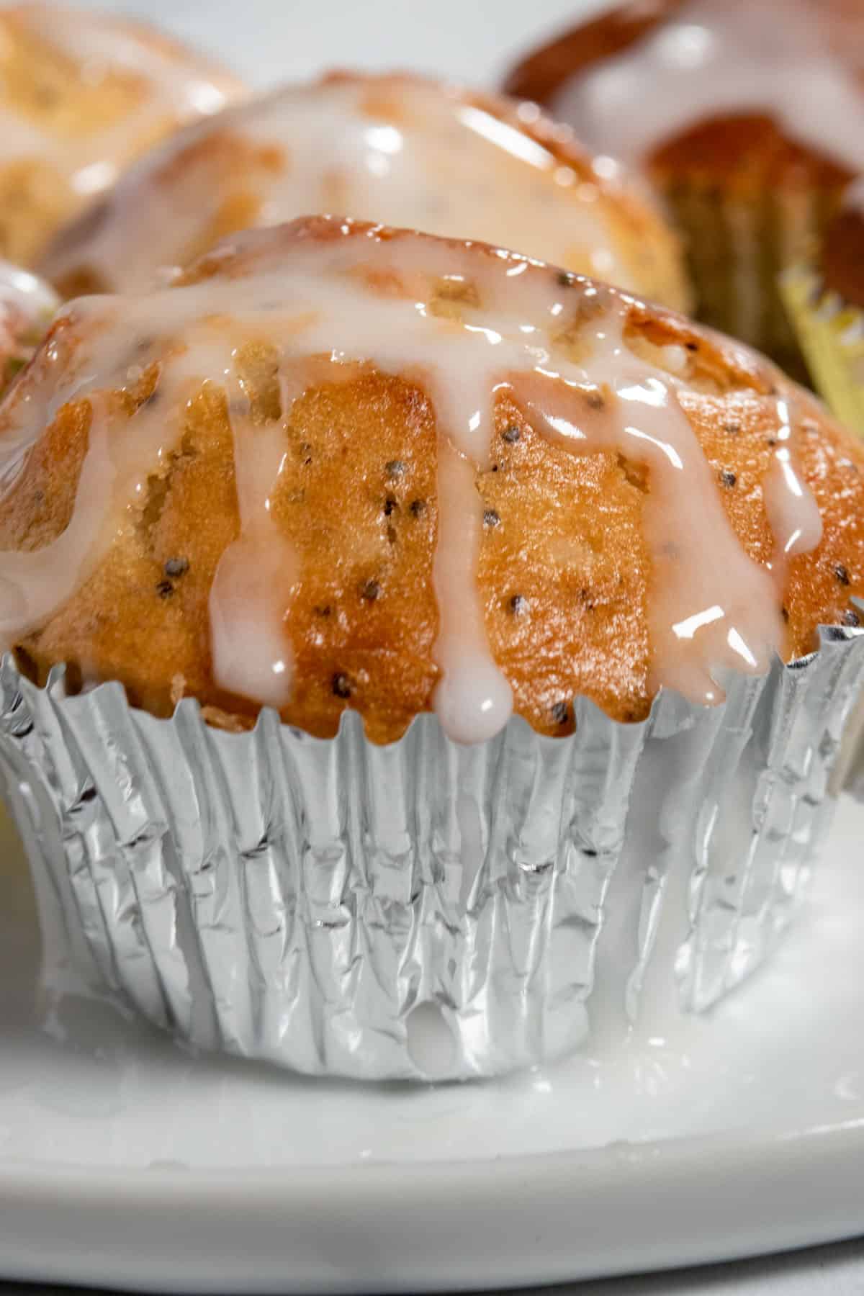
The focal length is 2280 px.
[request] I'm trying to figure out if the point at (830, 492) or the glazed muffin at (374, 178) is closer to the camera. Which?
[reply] the point at (830, 492)
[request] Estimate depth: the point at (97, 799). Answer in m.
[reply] 0.184 m
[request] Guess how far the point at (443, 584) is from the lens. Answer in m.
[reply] 0.180 m
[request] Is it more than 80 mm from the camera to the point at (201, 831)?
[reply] yes
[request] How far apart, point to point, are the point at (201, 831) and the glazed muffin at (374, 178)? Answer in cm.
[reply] 8.5 cm
